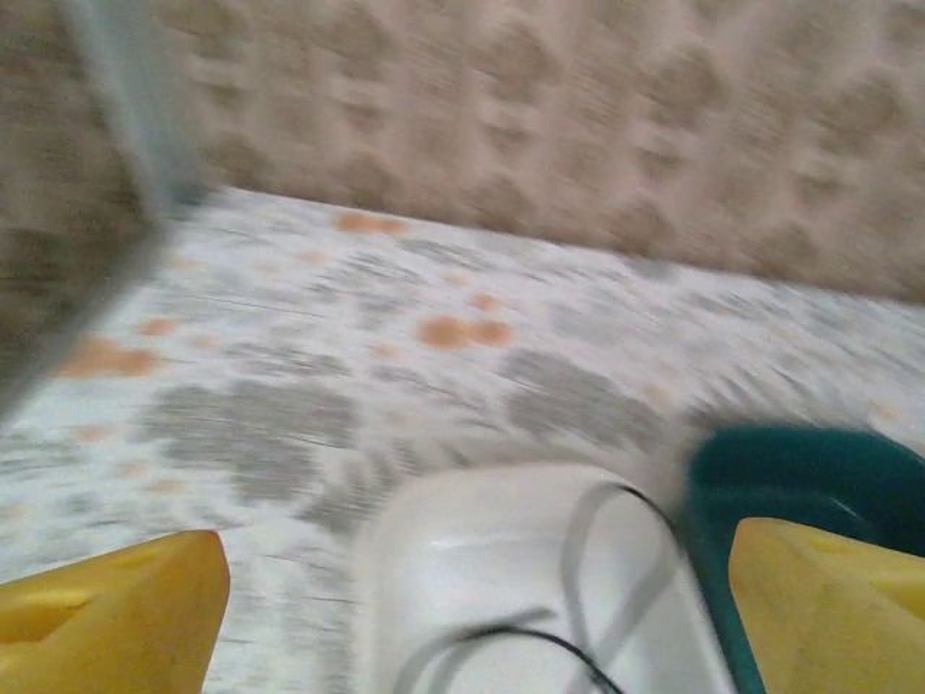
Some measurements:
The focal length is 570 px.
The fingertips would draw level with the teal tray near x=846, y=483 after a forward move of 8.9 in.
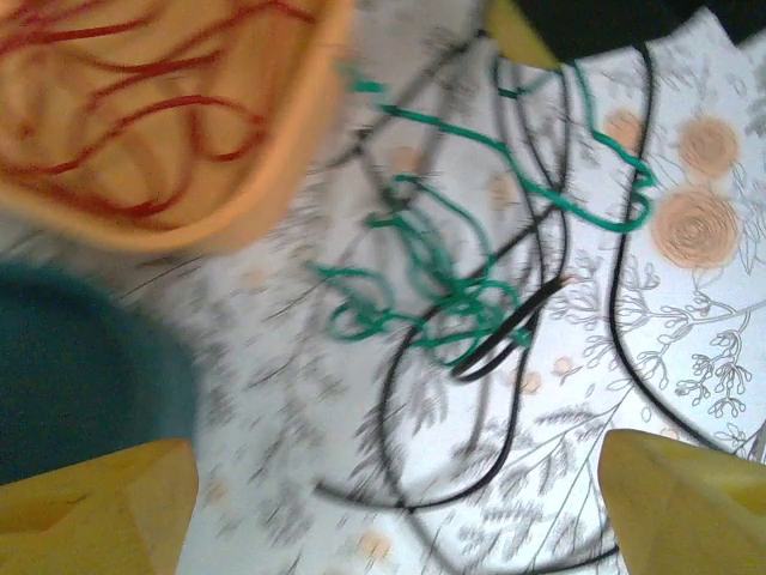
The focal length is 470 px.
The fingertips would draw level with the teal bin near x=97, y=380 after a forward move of 4.1 in.
